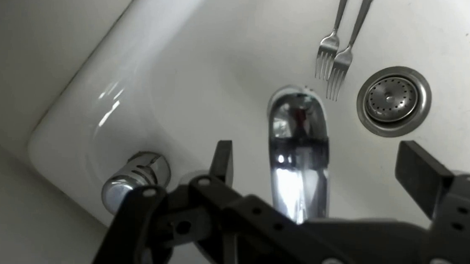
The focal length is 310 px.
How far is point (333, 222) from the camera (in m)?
0.096
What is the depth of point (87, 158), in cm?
30.4
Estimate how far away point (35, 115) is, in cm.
30.4
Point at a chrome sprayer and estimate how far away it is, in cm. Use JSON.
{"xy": [136, 178], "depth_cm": 26.0}
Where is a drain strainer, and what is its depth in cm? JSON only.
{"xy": [393, 101], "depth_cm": 48.5}
